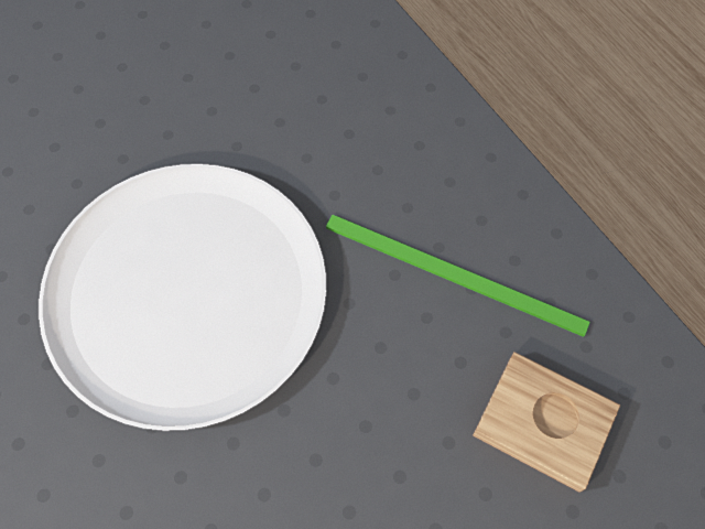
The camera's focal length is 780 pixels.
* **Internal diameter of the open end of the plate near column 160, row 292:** 200 millimetres
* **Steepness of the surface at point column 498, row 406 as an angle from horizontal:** 0 deg
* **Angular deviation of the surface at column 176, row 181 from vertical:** 58 deg
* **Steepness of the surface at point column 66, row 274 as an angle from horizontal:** 28 deg
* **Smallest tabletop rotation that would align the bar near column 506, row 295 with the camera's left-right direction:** 25 deg
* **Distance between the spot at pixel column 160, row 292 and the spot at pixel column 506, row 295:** 253 millimetres
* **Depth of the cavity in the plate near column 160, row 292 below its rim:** 12 millimetres
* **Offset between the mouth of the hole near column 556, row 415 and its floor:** 7 millimetres
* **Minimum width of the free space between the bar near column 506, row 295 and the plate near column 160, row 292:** 17 millimetres
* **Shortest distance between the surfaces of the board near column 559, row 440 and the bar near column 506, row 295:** 37 millimetres
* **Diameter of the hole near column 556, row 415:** 31 millimetres
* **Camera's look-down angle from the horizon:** 66 deg
